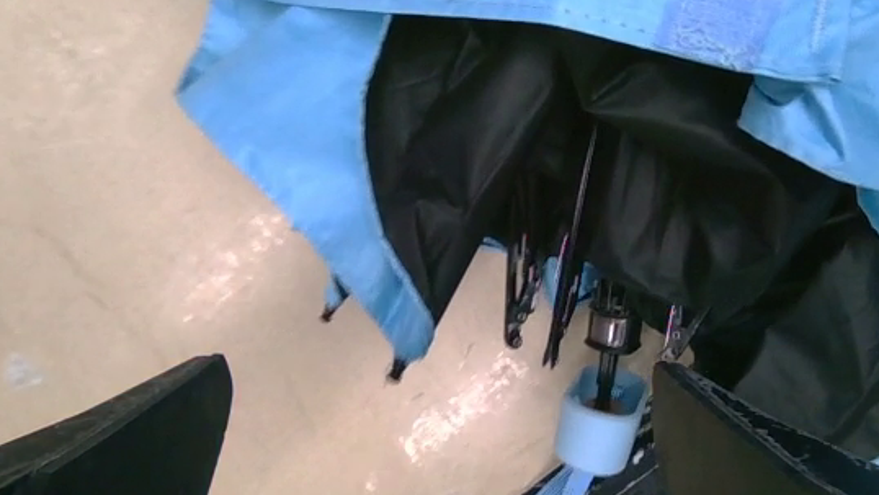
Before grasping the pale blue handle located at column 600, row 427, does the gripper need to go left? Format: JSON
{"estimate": false}
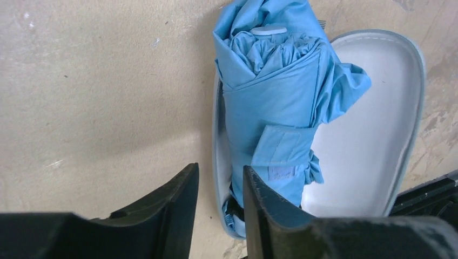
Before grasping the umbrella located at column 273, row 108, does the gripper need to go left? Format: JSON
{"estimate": false}
